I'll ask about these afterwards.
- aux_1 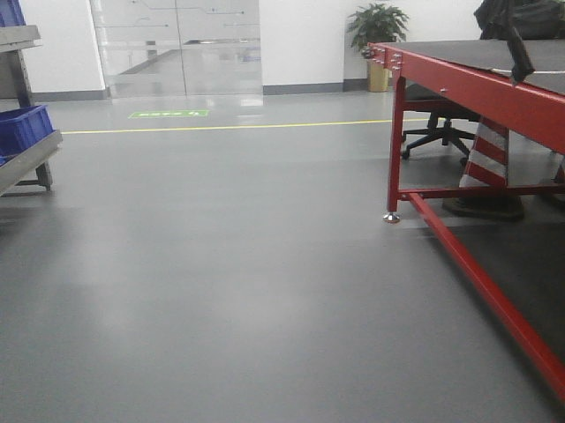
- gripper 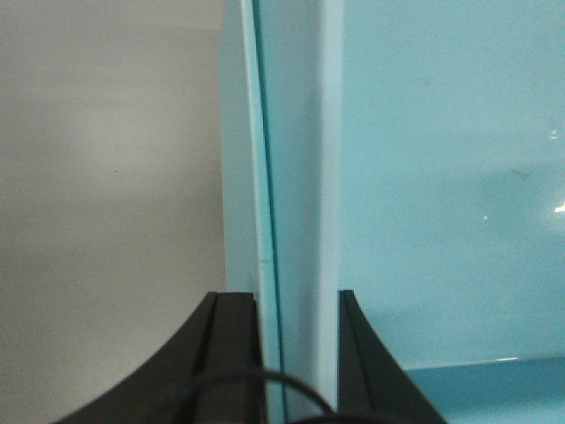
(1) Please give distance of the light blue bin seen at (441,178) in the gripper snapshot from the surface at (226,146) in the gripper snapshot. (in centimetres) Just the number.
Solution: 10.4
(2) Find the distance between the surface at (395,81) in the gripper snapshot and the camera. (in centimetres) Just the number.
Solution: 20.1
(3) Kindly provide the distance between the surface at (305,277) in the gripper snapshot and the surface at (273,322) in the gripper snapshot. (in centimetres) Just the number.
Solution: 2.1
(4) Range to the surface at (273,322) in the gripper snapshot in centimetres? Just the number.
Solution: 9.6
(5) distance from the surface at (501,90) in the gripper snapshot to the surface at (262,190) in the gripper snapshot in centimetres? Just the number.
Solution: 16.1
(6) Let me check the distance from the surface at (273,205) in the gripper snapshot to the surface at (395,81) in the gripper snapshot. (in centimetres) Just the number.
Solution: 12.6
